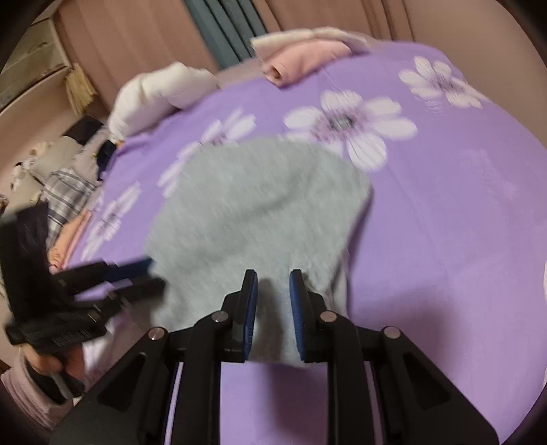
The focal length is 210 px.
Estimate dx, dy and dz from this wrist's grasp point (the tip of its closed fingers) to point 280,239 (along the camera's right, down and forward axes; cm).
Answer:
(0.3, -2.5, 2.4)

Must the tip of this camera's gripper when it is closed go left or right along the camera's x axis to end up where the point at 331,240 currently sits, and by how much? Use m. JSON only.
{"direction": "right", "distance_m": 0.036}

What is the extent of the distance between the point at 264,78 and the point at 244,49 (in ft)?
2.64

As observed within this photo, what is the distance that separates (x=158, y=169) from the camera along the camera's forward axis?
0.49 meters

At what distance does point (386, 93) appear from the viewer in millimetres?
317

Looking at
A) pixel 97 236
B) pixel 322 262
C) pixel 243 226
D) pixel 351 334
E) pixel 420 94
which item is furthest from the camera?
pixel 97 236

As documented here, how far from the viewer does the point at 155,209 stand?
34.6cm

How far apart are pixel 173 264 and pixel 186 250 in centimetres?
1.7

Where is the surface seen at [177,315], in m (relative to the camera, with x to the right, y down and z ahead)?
(-0.075, 0.071, 0.139)

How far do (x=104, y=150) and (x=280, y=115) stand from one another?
823 millimetres

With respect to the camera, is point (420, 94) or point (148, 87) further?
point (148, 87)

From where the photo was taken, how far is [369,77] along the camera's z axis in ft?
1.16

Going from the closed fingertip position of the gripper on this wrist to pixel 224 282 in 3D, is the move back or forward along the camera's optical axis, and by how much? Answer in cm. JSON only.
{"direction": "forward", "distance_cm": 2.3}

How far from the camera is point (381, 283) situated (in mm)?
136

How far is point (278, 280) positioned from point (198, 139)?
0.49 meters

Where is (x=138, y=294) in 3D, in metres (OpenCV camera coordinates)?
(-0.109, 0.057, 0.136)

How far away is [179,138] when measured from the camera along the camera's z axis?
0.54 metres

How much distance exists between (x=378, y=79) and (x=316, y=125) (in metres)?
0.23

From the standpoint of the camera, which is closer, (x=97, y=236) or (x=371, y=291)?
(x=371, y=291)

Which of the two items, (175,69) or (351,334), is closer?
(351,334)

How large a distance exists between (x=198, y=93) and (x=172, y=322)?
24.29 inches

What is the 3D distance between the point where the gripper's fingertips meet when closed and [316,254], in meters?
0.03

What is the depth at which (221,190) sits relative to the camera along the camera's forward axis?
0.18 metres

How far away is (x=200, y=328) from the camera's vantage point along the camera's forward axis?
0.229 feet

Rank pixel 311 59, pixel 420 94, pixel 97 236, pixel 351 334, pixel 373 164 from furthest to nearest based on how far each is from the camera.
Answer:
1. pixel 97 236
2. pixel 311 59
3. pixel 420 94
4. pixel 373 164
5. pixel 351 334

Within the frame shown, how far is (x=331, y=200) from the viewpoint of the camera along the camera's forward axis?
157 mm

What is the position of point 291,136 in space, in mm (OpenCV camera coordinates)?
(28, -143, 320)
